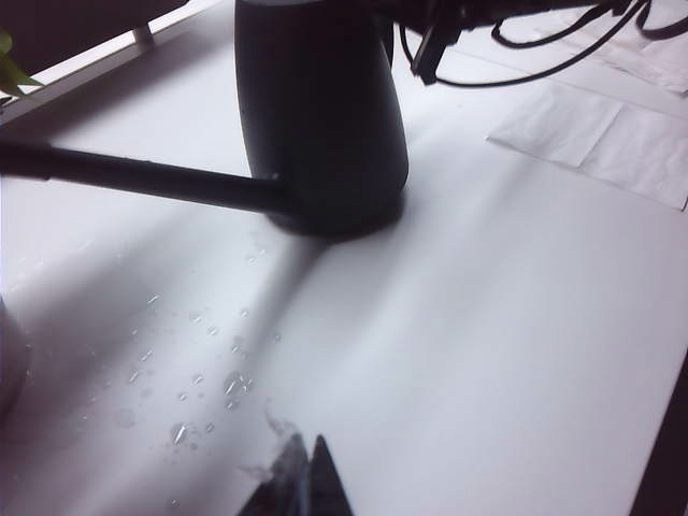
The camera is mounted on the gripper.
From where the picture was taken, pixel (x=73, y=215) is about 17.5 in away.
From where the picture was taken, the can @ (x=316, y=117) is about 14.0 in away.
From where the picture was taken, pixel (x=651, y=387) is about 12.6 in away.
